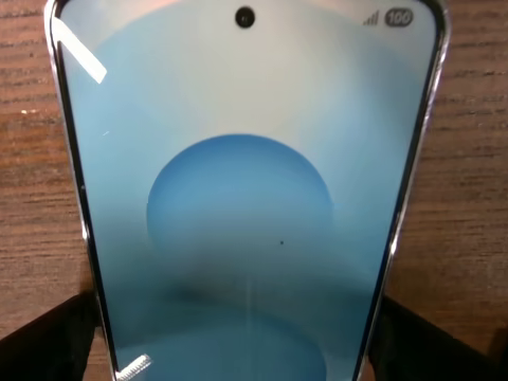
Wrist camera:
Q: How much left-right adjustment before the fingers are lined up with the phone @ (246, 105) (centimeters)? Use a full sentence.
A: The left/right displacement of the phone @ (246, 105) relative to the tool tip is 0.3 centimeters right.
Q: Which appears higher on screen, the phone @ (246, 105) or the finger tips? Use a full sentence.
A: The phone @ (246, 105) is higher in the shot.
